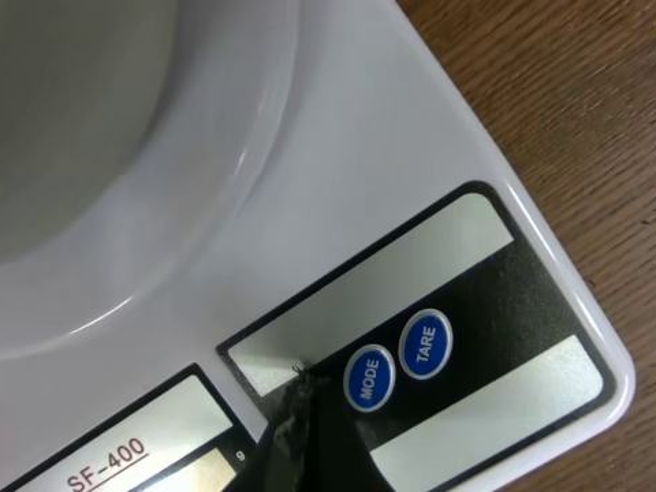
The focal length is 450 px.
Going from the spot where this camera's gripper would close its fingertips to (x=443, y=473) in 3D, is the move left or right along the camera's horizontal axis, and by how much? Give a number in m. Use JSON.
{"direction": "right", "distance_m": 0.028}

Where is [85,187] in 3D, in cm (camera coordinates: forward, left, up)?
(8.3, 4.6, 1.1)

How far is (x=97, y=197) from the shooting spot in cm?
8.3

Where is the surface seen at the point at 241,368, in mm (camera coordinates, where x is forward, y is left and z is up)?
(99, 19, -27)

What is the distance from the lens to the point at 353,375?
0.320 feet

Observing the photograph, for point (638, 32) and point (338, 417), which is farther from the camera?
point (638, 32)

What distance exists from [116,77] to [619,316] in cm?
12.3

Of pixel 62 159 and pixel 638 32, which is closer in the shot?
pixel 62 159

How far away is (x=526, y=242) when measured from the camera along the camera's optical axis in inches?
3.58

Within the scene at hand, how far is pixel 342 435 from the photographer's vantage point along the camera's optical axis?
69mm

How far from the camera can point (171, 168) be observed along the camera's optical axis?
8.2 centimetres

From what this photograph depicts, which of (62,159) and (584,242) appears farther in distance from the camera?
(584,242)

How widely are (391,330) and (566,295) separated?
0.037m

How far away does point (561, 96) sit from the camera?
108 mm

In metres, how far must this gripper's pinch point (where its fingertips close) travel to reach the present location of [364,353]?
0.015

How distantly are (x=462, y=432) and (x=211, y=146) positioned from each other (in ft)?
0.262

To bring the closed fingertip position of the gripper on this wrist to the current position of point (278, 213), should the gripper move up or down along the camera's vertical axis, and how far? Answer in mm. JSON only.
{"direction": "up", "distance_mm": 41}

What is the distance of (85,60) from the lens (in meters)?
0.082

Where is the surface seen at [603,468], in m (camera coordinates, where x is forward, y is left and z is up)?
(0.109, -0.068, -0.055)

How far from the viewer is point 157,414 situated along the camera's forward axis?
4.02 inches

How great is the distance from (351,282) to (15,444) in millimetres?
92

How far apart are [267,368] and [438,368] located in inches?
1.47

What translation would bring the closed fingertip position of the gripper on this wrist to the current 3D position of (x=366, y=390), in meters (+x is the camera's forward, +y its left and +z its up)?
(0.002, -0.011, 0.002)

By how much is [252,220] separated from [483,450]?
0.071 meters

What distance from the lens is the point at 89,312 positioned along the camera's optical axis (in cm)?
8.8
